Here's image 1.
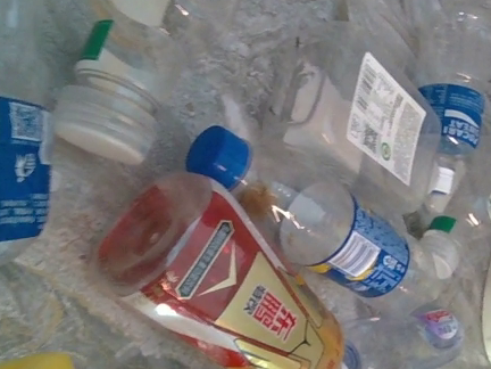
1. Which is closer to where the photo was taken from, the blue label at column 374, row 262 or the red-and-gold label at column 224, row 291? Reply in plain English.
Closer: the red-and-gold label
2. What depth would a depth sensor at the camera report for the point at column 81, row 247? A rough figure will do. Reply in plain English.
Somewhere near 0.22m.
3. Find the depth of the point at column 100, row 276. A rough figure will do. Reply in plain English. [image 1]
It's 0.20m away.
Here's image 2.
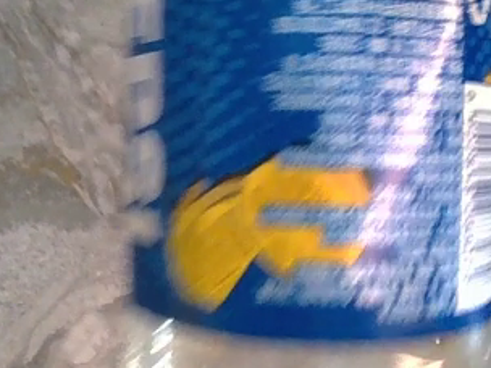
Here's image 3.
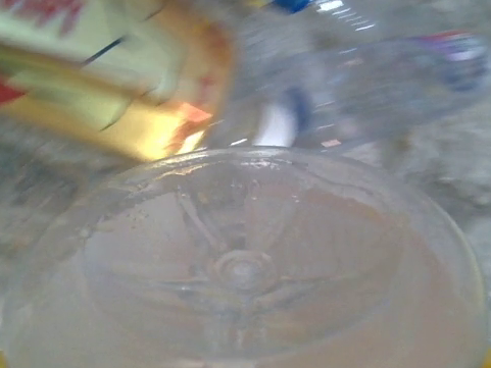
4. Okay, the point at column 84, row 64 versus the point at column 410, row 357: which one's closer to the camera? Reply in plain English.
I'd say the point at column 410, row 357.
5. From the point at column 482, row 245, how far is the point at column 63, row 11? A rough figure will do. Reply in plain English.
approx 0.39m
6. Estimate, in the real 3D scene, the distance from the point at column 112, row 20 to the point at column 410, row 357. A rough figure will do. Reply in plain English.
Roughly 0.12m in a straight line.
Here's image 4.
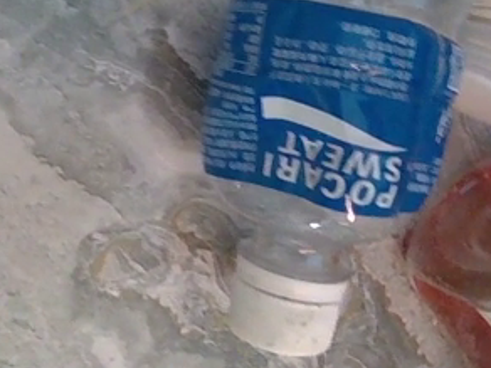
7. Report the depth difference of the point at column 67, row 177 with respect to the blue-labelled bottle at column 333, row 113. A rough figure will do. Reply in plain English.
I'd say 0.04m.
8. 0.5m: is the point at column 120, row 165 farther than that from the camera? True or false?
False
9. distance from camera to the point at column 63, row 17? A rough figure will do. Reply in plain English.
The camera is 0.18m from the point at column 63, row 17.
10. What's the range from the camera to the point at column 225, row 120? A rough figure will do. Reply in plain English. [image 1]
Approximately 0.28m.
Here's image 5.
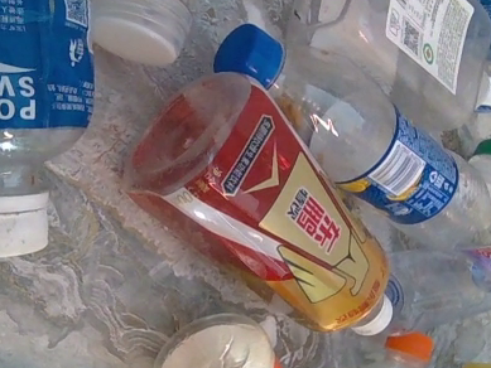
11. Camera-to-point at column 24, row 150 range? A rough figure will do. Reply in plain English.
The point at column 24, row 150 sits about 0.15m away.
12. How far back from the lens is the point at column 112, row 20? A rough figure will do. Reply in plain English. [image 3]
0.12m or so.
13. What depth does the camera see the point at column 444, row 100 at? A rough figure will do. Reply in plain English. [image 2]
The depth is 0.09m.
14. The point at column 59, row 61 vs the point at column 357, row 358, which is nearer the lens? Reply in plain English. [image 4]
Going with the point at column 59, row 61.
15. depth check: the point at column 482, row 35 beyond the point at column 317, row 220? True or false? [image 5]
True
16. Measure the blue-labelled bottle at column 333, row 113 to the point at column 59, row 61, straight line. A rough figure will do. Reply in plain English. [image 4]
The distance is about 0.08m.
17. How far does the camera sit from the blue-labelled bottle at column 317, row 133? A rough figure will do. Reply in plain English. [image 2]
Around 0.08m.
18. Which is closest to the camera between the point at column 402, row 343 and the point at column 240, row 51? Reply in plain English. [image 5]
Should be the point at column 240, row 51.
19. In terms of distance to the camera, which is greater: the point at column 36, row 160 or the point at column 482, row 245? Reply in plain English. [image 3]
The point at column 482, row 245, I'd say.
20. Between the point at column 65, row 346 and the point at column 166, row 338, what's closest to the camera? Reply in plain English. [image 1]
It looks like the point at column 65, row 346 is nearer.
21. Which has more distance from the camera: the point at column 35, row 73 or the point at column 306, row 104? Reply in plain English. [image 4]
The point at column 35, row 73 is further.
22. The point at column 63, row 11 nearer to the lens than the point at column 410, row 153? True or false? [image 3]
True
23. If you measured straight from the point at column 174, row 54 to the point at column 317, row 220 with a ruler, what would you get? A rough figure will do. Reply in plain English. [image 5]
~0.10m
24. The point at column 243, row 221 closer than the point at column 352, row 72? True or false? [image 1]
True
